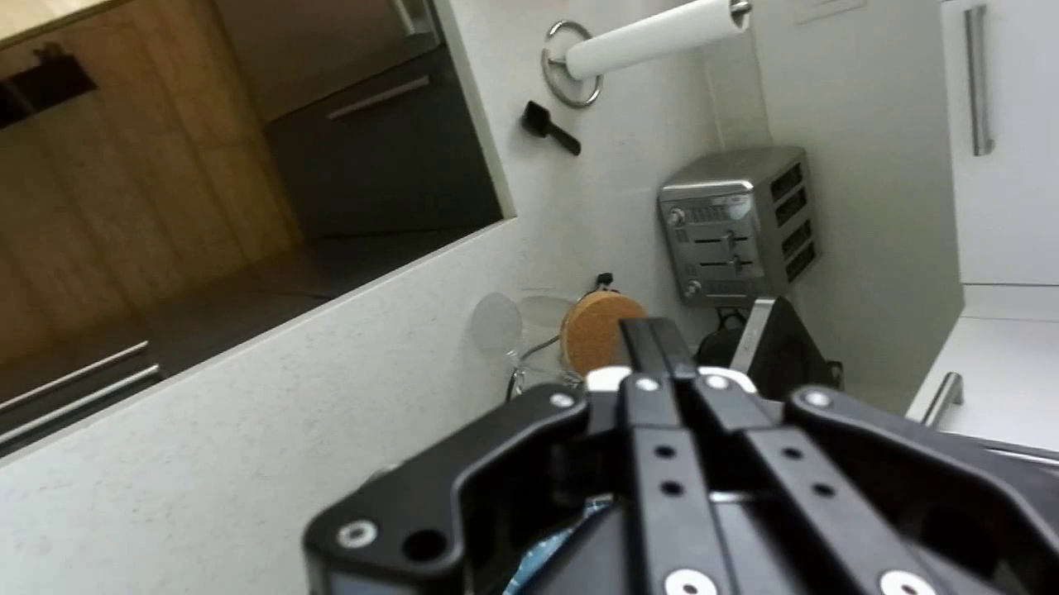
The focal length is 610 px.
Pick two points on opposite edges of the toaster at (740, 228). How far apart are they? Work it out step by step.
Actual size ~ 30.1 cm
Edge pixels: (665, 241), (817, 216)
Apparent size = sqrt((817 - 665)**2 + (241 - 216)**2) = 154 px
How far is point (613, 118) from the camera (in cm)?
104.3
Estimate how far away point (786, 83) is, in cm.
113.7
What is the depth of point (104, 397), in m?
0.654
